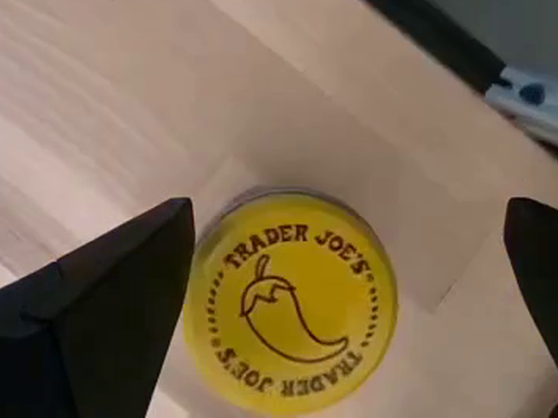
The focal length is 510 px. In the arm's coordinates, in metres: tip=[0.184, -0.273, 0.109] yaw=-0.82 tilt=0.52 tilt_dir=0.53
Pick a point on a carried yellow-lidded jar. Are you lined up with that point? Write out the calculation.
Carried yellow-lidded jar: at (290, 305)
Where the gripper would land: (344, 228)
Error right in the picture: about -0.012 m
Error up in the picture: about -0.016 m
Picture right, in the arm's axes = (cos(yaw), sin(yaw)) = (cos(-0.82), sin(-0.82)) = (0.682, -0.731)
Picture up, in the arm's axes = (-sin(yaw), cos(yaw)) = (0.731, 0.682)
Move = error right * picture right + error up * picture up = -0.012 * (0.682, -0.731) + (-0.016) * (0.731, 0.682) = (-0.020, -0.002) m
Target = tip + move = (0.184, -0.273) + (-0.020, -0.002) = (0.164, -0.275) m
Distance to move = sqrt((-0.020)^2 + (-0.002)^2) = 0.02010 m
Lined up (within 0.02 m)? 0.02010 >= 0.02, so no
